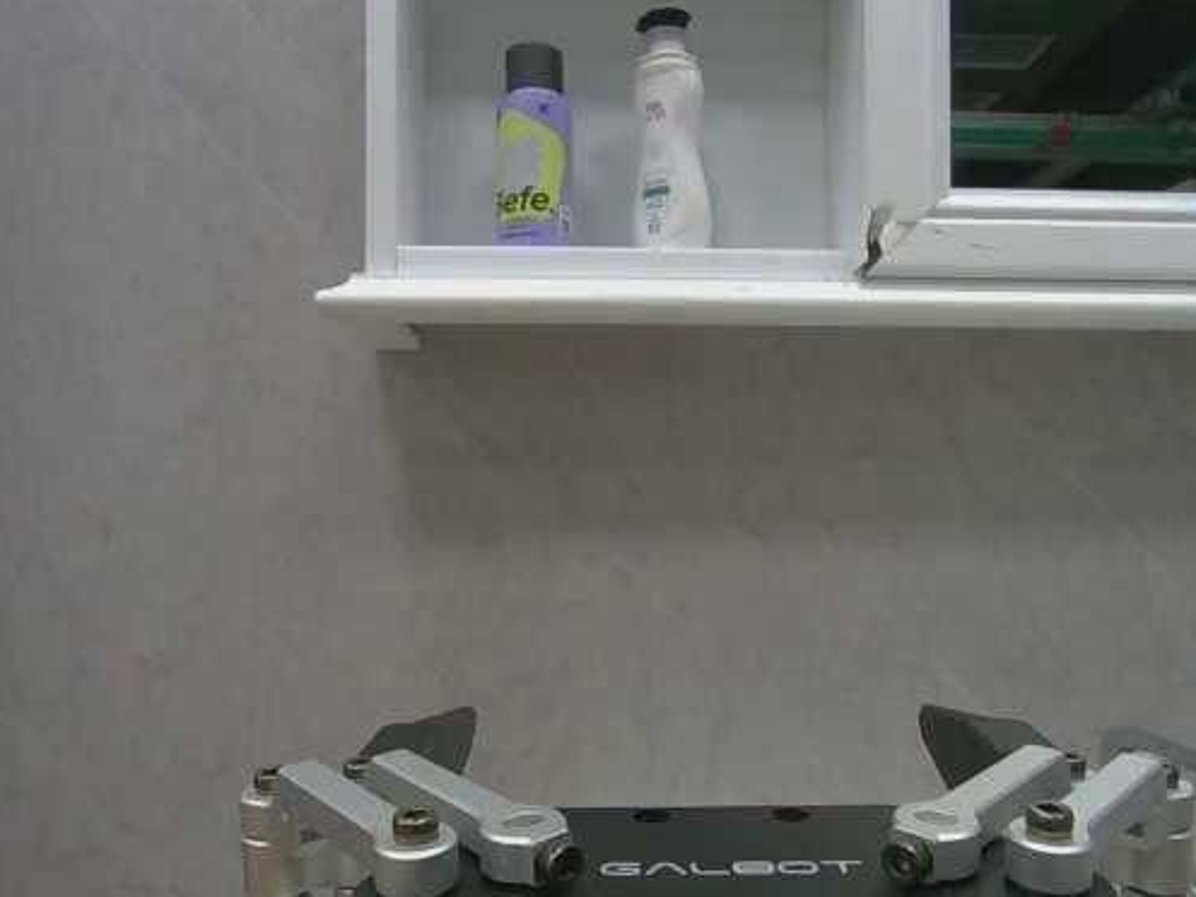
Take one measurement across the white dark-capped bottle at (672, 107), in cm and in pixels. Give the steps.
Real size: about 13.9 cm
Endpoints: (672, 8), (672, 247)
Size in pixels = 247 - 8 = 239 px
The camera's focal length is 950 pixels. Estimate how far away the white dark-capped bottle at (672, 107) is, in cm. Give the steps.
Distance from the camera = focal length * real size / size in pixels = 950 * 13.9 / 239 = 55.3 cm
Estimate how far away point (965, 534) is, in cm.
63.8
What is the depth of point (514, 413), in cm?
62.4
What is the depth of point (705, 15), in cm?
61.7
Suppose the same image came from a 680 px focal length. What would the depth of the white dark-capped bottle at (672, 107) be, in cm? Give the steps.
Distance from the camera = focal length * real size / size in pixels = 680 * 13.9 / 239 = 39.5 cm
